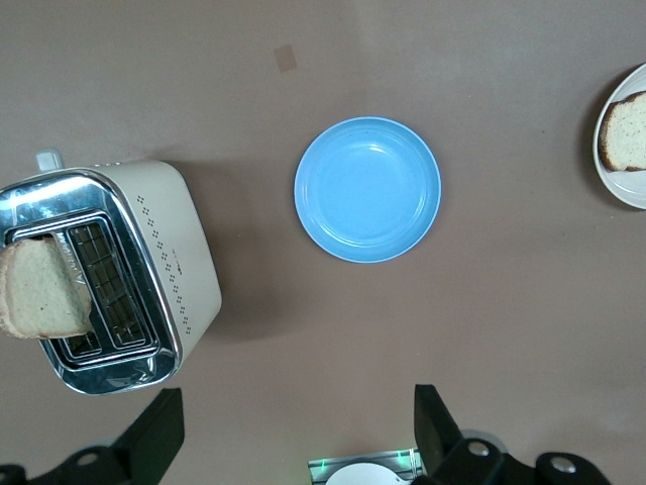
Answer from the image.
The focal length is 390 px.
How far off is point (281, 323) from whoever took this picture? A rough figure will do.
~24 inches
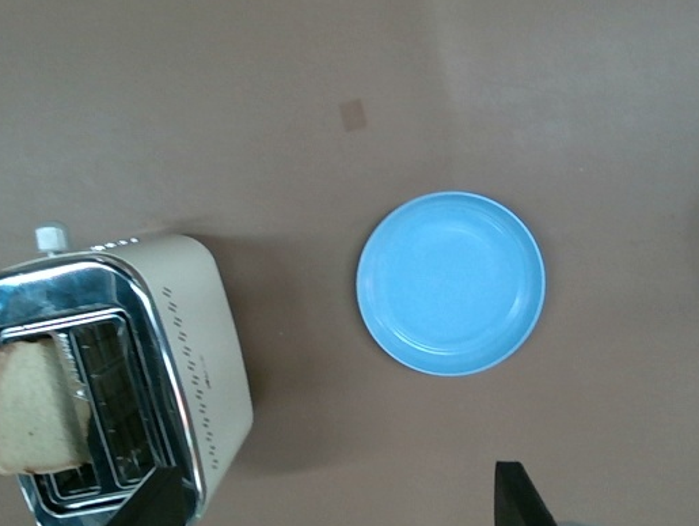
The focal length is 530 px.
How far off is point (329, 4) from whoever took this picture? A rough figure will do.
~21 inches
